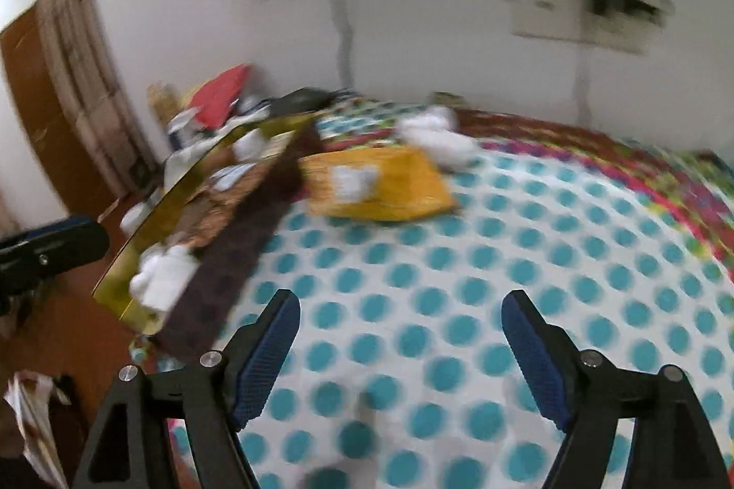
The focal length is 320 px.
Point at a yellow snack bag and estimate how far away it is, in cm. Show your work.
Pixel: (408, 189)
Endpoints: (308, 187), (443, 181)
Size in the image = sqrt((443 - 308)^2 + (187 - 181)^2) = 135 px
Actual size ≈ 11.5 cm
Depth = focal length * actual size / size in the image = 320 * 11.5 / 135 = 27.3 cm
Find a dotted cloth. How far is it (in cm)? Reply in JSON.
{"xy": [399, 417], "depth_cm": 15.8}
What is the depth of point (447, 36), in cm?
39.4
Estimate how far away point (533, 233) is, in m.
0.248
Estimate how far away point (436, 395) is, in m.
0.165
